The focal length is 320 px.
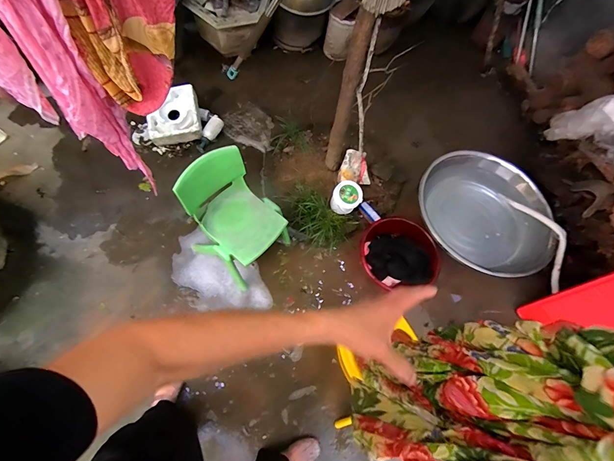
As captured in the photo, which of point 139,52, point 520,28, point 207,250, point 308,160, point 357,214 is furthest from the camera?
point 520,28

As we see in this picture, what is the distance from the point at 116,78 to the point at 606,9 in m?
2.208

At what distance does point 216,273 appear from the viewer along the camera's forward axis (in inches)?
53.54

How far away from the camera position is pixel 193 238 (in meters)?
1.406

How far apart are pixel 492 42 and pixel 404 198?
1087 mm

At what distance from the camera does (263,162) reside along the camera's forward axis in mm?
1632

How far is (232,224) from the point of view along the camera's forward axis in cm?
123.3

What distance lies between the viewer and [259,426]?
46.21 inches

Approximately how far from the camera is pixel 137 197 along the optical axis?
148.5 cm

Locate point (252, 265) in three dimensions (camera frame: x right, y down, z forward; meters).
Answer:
(-0.237, 0.150, 1.383)

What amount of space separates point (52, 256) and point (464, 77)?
2.404 m

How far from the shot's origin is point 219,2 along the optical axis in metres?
1.629

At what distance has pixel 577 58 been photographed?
152.7 centimetres

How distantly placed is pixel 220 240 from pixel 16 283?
30.68 inches

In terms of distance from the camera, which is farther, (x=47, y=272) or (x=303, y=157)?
(x=303, y=157)

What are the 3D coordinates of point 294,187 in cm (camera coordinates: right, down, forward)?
(-6.2, -21.0, 155.1)

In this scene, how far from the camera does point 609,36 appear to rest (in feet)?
4.649

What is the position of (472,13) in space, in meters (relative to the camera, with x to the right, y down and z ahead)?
(0.993, -1.313, 1.926)

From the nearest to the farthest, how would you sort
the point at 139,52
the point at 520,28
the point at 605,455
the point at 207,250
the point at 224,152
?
1. the point at 605,455
2. the point at 139,52
3. the point at 224,152
4. the point at 207,250
5. the point at 520,28

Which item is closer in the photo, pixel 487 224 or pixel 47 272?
pixel 47 272

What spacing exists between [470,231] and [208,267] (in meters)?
1.215

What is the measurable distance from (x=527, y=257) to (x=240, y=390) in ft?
4.383

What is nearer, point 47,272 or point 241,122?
point 47,272
